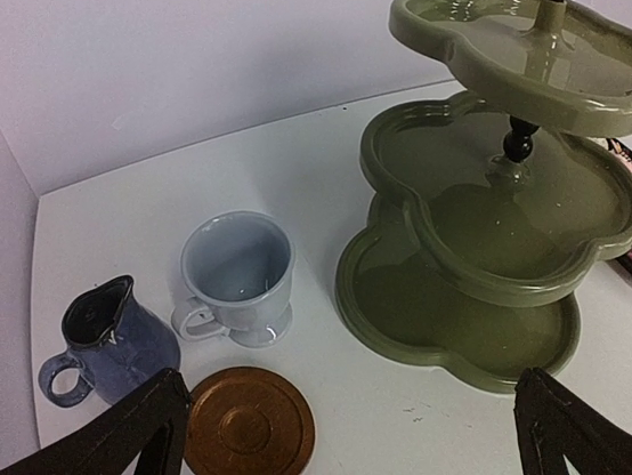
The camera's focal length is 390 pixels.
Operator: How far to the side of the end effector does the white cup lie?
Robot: Left 102 millimeters
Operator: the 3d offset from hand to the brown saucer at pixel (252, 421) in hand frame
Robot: Left 80 millimeters / down 186 millimeters / forward 100 millimeters
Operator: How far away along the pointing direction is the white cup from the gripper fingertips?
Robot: 205 millimeters
